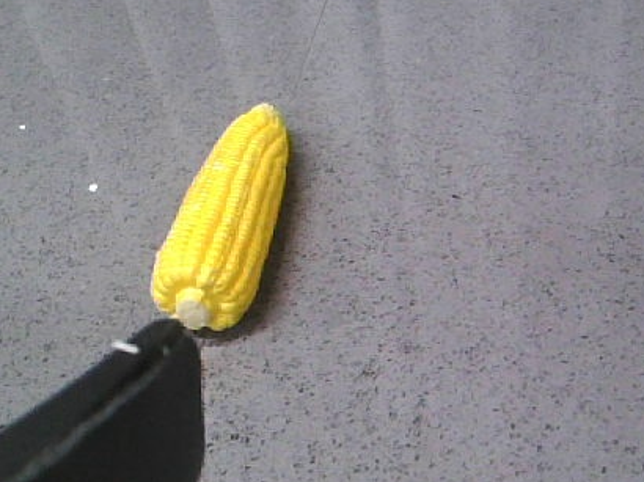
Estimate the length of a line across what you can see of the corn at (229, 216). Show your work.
Physical span ≈ 4.8 cm
Edge pixels: (186, 195), (270, 237)
Span in the image = √((270 − 186)² + (237 − 195)²) = 94 px
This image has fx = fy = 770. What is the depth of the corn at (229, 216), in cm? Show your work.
Depth = focal length × physical span ÷ span in the image = 770 × 4.8 ÷ 94 = 39.3 cm
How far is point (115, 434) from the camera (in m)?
0.09
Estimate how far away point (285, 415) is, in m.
0.35
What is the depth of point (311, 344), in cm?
37.7
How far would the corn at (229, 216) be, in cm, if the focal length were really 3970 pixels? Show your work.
Depth = focal length × physical span ÷ span in the image = 3970 × 4.8 ÷ 94 = 202.7 cm
